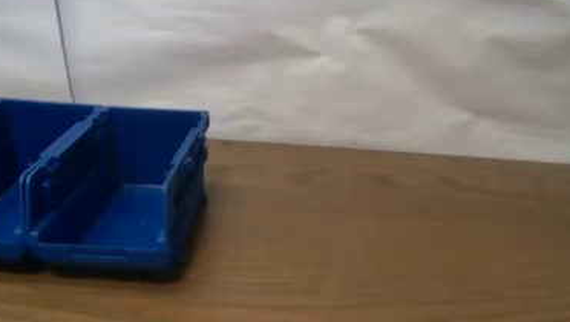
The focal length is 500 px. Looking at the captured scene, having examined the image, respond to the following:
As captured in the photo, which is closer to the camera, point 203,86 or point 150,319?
point 150,319

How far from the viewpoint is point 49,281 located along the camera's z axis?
0.37 m

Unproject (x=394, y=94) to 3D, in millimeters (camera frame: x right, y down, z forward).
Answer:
(123, -74, 565)

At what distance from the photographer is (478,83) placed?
0.55m

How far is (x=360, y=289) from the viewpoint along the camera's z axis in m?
0.36

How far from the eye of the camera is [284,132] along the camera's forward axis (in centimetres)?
59.6

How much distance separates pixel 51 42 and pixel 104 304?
345mm

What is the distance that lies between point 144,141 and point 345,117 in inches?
8.88

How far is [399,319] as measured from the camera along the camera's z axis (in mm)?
332

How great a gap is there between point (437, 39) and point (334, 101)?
0.420 ft

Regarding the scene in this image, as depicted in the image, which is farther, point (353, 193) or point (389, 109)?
point (389, 109)

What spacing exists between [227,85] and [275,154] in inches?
3.66

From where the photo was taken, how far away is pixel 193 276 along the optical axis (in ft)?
1.23

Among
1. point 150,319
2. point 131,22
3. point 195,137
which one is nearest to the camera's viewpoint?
point 150,319

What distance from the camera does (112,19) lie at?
0.56 meters

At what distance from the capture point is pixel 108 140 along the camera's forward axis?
0.47 metres

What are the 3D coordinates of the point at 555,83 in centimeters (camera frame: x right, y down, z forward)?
(29.8, -8.5, 54.3)
